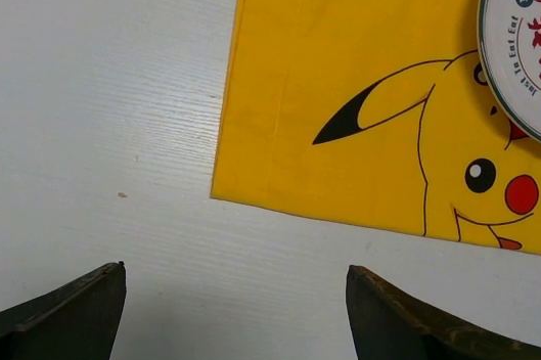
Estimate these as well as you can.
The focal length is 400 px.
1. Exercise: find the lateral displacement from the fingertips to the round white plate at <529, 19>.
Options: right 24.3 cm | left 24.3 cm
right 24.3 cm
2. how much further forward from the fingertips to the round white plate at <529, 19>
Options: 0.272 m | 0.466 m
0.272 m
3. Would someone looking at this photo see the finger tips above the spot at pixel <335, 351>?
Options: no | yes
yes
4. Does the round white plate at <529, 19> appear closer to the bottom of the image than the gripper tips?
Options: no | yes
no
